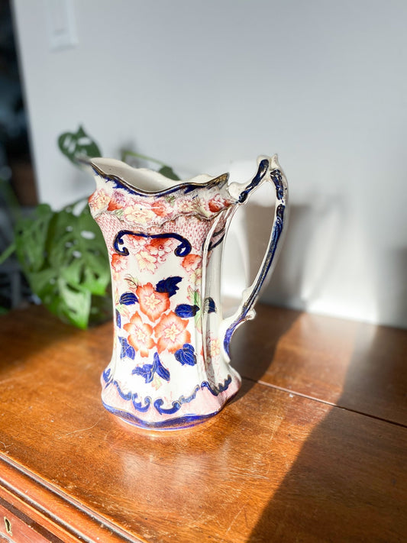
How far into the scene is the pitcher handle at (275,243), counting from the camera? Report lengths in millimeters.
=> 468 mm
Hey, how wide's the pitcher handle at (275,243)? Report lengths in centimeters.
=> 5.6 cm
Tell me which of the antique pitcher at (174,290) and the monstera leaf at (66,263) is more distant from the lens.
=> The monstera leaf
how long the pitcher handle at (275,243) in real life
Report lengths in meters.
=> 0.153 m
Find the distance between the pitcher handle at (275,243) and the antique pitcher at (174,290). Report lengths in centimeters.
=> 8.3 cm
